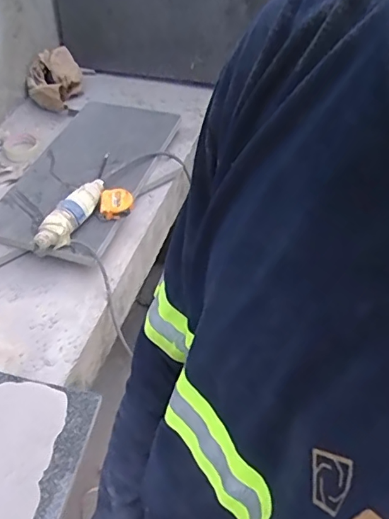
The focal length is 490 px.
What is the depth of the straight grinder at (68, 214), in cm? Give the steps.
Edges: (97, 178), (41, 251)
True size ≈ 16.1 cm
Size in pixels = sqrt((97 - 41)^2 + (251 - 178)^2) = 92 px
Depth = focal length * true size / size in pixels = 490 * 16.1 / 92 = 85.8 cm
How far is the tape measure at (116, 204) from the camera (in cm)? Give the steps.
Edges: (99, 203), (133, 203)
True size ≈ 6.2 cm
Size in pixels = 133 - 99 = 34 px
Depth = focal length * true size / size in pixels = 490 * 6.2 / 34 = 89.4 cm
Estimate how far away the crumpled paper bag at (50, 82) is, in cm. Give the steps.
Edges: (59, 46), (59, 112)
True size ≈ 16.9 cm
Size in pixels = 112 - 46 = 66 px
Depth = focal length * true size / size in pixels = 490 * 16.9 / 66 = 125.5 cm
